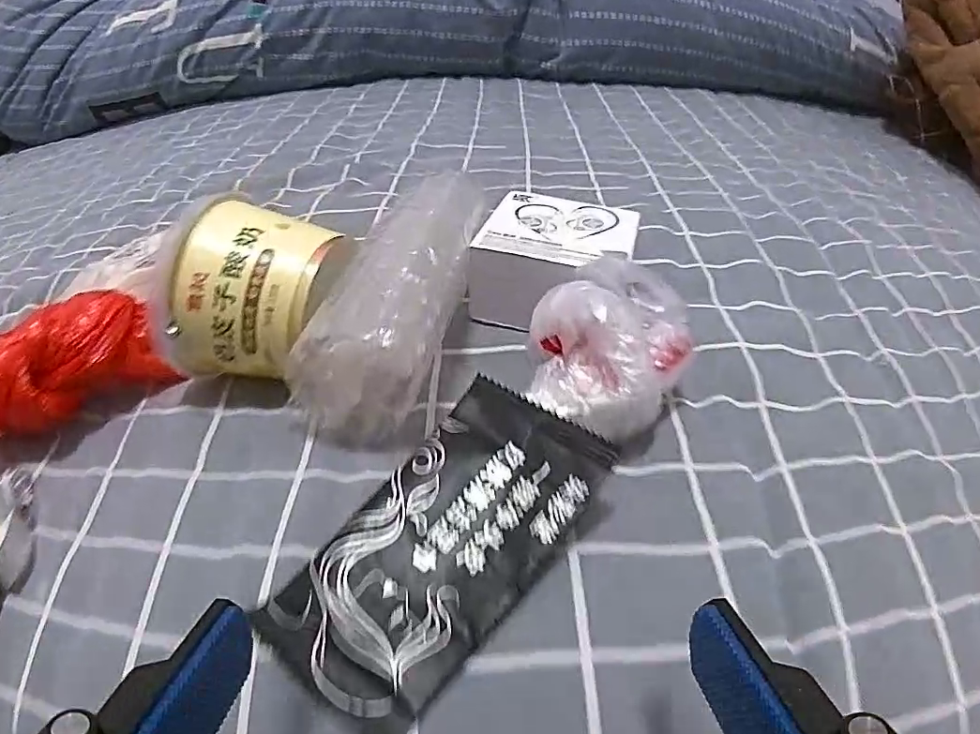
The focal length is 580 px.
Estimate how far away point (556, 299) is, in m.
0.200
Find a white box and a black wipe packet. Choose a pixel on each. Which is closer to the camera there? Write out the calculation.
White box: at (532, 242), depth ≈ 24.3 cm
Black wipe packet: at (385, 614), depth ≈ 16.4 cm
Compare the depths: 16.4 < 24.3
Answer: black wipe packet
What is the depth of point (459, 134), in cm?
48.9
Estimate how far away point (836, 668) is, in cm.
15.0
